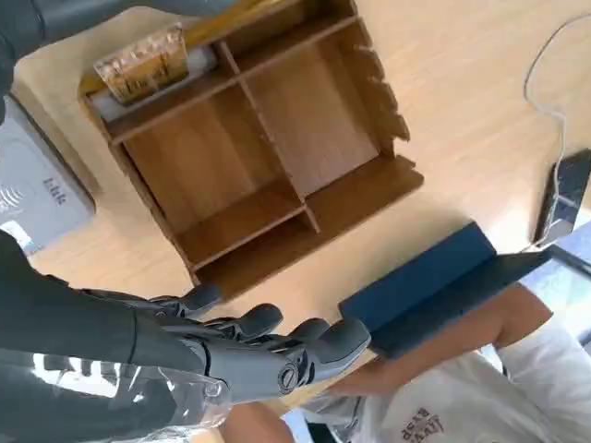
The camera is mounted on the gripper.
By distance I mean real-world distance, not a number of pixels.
**Question:** Between the point at x=514, y=389 and the point at x=491, y=318, what's the distance?
**Answer:** roughly 15.6 cm

**Question:** Between the point at x=9, y=162 and the point at x=404, y=62, what's the distance?
**Answer:** roughly 39.4 cm

**Question:** Between the point at x=319, y=420 and the point at x=245, y=257, what's the distance?
**Answer:** roughly 76.7 cm

**Question:** Can you tell how far the point at x=245, y=257 is from the camera?
**Answer:** roughly 32.6 cm

**Question:** What depth does the camera see the point at x=319, y=420 at?
**Answer:** roughly 94.5 cm

